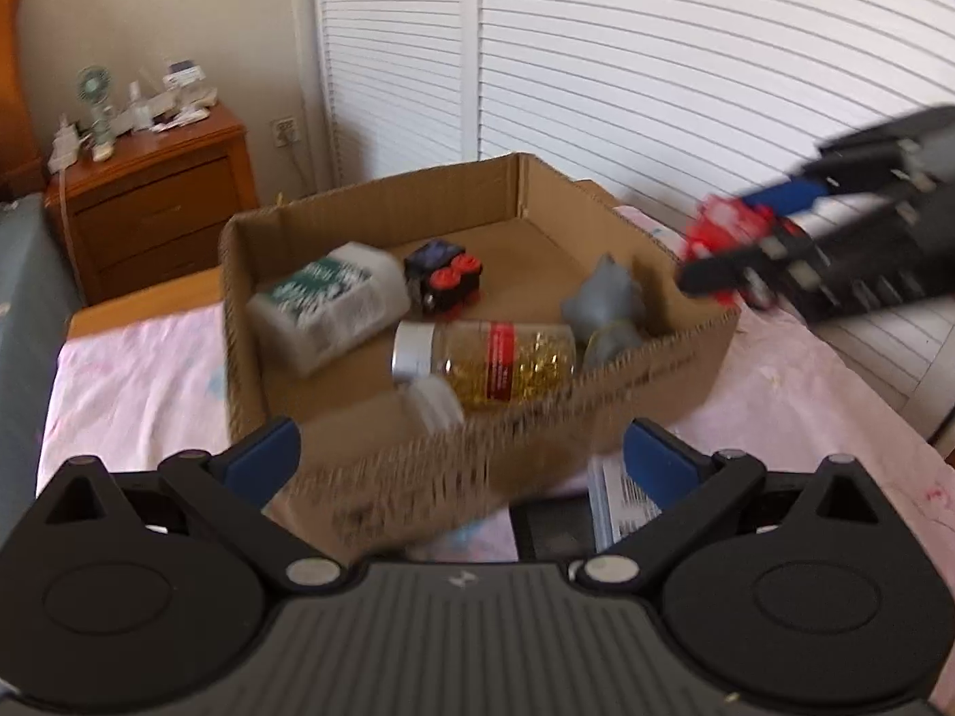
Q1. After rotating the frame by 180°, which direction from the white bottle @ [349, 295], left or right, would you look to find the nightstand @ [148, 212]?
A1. Right.

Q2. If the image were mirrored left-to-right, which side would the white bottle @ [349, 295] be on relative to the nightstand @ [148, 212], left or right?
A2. Left.

